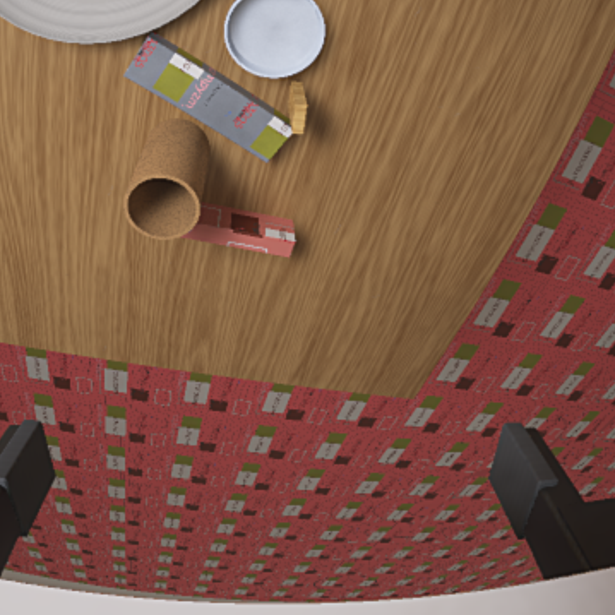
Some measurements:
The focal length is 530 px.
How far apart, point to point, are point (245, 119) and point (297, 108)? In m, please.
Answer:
0.063
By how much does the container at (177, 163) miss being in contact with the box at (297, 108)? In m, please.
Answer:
0.081
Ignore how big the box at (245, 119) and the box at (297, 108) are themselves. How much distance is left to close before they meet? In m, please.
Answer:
0.008
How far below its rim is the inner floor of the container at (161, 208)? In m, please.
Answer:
0.106
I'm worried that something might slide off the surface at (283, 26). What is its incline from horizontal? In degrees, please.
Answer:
0
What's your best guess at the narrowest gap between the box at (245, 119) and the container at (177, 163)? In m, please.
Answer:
0.013
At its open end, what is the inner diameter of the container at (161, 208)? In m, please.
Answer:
0.055
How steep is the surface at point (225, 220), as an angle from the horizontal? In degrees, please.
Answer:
89
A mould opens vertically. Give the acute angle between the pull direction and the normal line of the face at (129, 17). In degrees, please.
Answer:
23
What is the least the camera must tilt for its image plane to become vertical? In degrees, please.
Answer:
47
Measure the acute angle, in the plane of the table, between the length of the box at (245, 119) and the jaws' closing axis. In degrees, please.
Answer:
37
